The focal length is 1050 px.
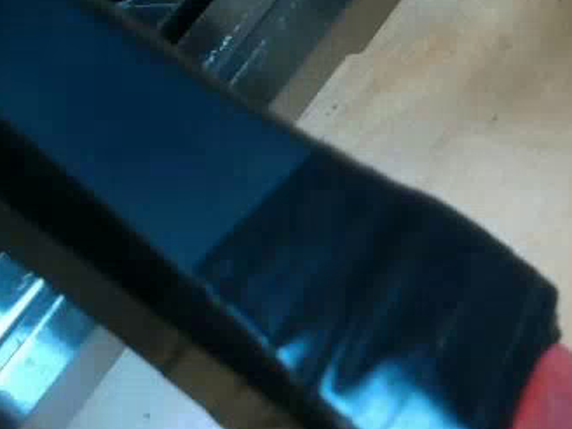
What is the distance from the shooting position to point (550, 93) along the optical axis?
362mm

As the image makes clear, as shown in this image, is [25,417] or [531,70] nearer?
[25,417]

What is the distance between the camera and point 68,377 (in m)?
0.24

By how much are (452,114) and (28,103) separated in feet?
0.85

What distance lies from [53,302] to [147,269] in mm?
143

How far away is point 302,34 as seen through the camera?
0.922ft

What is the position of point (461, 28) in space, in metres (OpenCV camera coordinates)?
(0.059, -0.062, 0.362)

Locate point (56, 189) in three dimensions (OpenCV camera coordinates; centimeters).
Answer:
(-2.1, -0.2, 10.0)

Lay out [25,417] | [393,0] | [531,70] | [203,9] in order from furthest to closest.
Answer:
[531,70] → [393,0] → [203,9] → [25,417]

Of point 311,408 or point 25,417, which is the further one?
point 25,417

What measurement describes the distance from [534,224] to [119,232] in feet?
0.85

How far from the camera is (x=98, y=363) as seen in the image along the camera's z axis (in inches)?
10.10

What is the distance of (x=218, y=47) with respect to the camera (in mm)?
269

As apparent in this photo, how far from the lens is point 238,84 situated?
0.882ft

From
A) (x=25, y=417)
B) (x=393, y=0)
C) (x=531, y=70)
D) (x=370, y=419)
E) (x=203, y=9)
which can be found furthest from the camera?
(x=531, y=70)

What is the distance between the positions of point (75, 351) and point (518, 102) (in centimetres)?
18.7

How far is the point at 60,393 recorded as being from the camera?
241 millimetres

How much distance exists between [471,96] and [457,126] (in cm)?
1.3

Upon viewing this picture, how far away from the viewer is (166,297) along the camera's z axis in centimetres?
9.9

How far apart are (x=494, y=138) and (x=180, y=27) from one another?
12.5 cm

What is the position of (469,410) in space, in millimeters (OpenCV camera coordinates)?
(17, 18, 97)

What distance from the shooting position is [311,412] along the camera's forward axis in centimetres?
9.6

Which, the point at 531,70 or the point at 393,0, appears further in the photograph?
the point at 531,70
